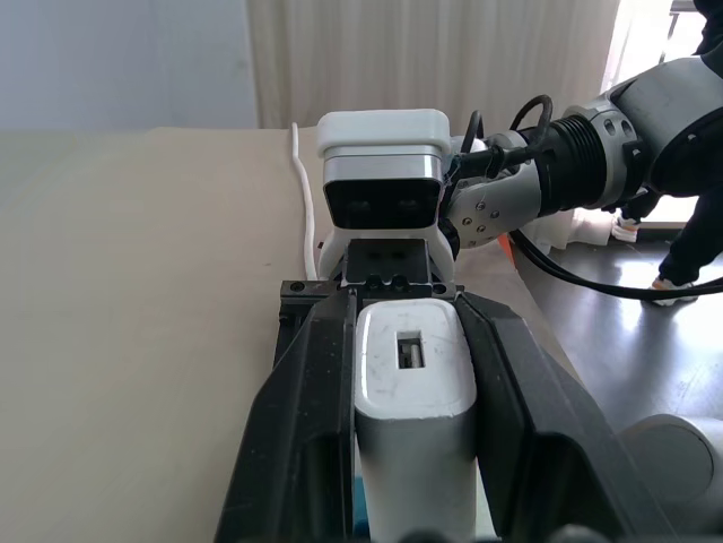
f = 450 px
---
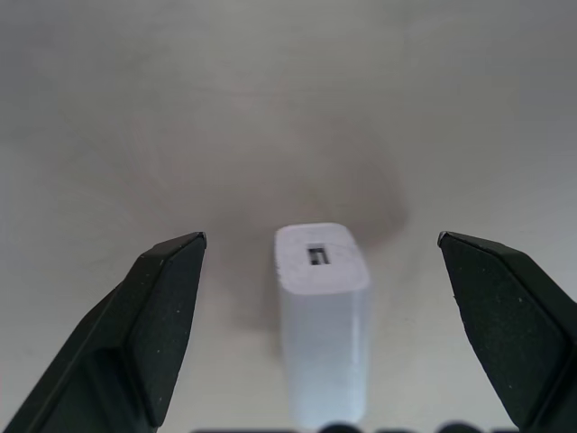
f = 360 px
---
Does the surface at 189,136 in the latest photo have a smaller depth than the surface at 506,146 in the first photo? Yep
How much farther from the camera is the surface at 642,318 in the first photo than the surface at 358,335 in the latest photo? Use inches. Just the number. 54.4
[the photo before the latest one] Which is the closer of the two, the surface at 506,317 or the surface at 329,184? surface at 506,317
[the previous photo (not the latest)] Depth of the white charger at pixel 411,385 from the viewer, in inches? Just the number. 3.0
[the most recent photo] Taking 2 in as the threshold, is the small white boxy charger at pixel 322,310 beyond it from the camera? Yep
